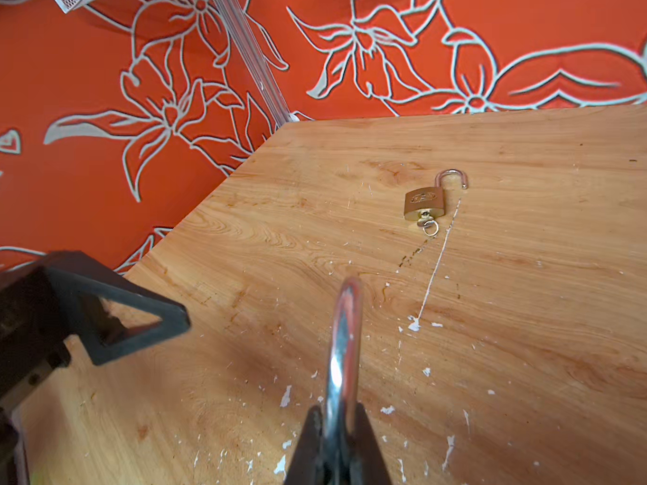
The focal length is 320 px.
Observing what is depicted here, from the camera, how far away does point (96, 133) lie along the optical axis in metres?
0.608

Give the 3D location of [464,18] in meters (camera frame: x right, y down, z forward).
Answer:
(0.208, -0.307, 0.455)

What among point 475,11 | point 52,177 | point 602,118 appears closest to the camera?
point 602,118

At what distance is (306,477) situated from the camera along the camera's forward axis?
67mm

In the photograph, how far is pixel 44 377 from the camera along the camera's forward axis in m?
0.186

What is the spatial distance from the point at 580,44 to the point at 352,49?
0.365m

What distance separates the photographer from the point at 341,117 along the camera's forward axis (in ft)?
2.439

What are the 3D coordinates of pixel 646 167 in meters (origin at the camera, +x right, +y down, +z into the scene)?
(0.328, -0.072, 0.309)

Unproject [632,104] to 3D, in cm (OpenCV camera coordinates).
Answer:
(38.0, -15.9, 37.3)

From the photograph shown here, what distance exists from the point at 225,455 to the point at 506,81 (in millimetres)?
581

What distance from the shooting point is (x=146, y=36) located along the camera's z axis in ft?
2.074

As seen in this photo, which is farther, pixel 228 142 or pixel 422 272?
pixel 228 142

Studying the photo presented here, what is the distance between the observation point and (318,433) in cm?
8.0

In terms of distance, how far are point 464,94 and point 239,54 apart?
532 millimetres

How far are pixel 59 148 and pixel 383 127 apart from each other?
57.8 centimetres

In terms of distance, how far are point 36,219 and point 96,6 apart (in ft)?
1.195

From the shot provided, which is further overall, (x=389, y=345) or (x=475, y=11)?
(x=475, y=11)

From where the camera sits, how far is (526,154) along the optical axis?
393 millimetres

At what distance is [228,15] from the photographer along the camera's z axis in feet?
2.371

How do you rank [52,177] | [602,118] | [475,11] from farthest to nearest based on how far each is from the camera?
1. [52,177]
2. [475,11]
3. [602,118]

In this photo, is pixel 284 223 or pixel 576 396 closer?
pixel 576 396

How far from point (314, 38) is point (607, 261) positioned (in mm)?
616

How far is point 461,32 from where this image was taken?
469mm
